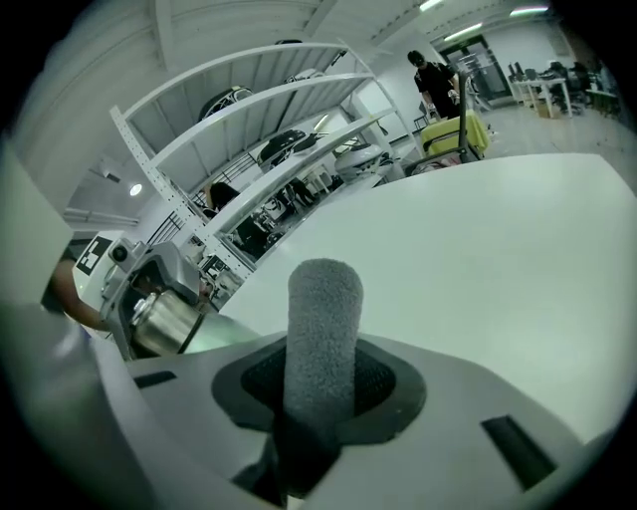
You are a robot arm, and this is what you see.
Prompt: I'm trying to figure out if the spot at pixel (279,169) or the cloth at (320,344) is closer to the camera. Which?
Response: cloth at (320,344)

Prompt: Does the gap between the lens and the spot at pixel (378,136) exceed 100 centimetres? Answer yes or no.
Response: Yes

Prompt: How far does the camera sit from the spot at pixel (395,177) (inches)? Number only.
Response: 68.8

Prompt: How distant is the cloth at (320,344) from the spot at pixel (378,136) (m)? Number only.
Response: 2.221

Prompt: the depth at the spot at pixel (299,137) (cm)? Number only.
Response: 79.2

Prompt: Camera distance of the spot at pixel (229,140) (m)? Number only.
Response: 0.759

